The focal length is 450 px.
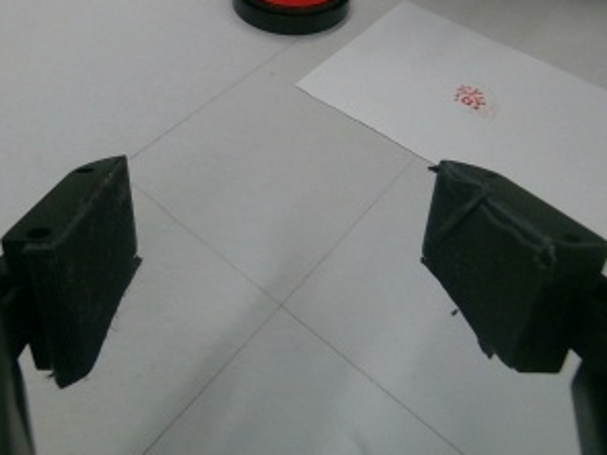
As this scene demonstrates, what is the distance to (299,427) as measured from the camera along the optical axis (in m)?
0.137

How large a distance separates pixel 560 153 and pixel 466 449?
0.143 meters

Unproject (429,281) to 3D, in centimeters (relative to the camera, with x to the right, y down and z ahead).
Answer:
(4.6, 2.0, 17.1)

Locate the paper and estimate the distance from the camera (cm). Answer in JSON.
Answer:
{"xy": [494, 116], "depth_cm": 22.6}

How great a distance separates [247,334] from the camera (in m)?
0.150

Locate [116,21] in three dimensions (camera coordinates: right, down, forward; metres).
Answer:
(-0.105, -0.115, 0.239)

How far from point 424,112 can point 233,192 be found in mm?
103

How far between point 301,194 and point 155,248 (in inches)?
2.48

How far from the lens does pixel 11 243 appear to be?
0.227ft

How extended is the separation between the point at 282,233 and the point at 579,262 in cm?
11.1

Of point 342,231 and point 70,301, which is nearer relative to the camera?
point 70,301

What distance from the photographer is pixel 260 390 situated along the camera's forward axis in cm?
14.1

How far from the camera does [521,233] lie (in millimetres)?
84

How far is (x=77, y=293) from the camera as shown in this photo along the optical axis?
0.076 meters

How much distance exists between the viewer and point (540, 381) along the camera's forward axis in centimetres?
15.5

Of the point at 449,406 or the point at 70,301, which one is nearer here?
the point at 70,301

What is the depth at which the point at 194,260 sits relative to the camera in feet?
0.537
